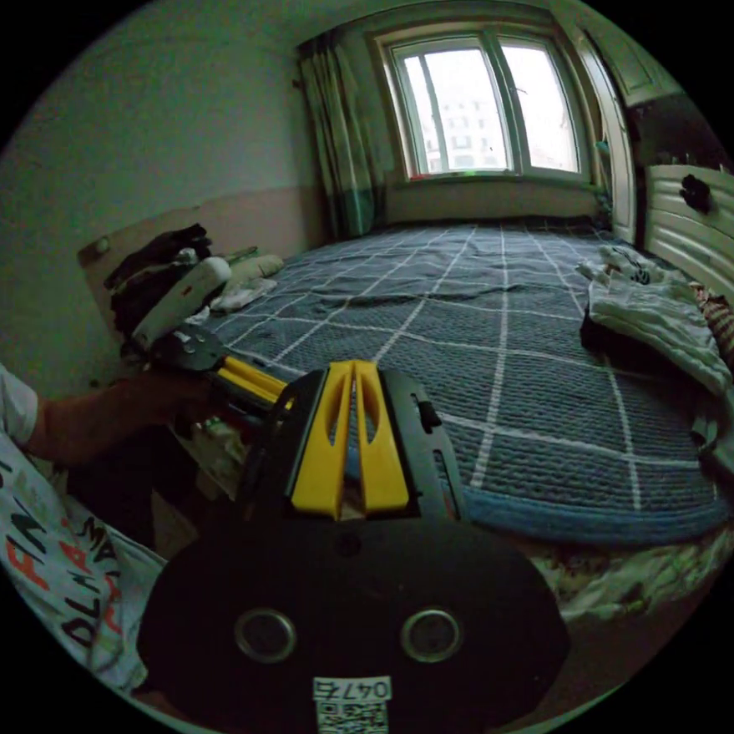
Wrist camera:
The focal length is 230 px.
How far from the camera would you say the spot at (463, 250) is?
111.3 cm
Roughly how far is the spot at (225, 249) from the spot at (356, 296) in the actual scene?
149.6 cm
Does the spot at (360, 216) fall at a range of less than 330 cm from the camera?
yep
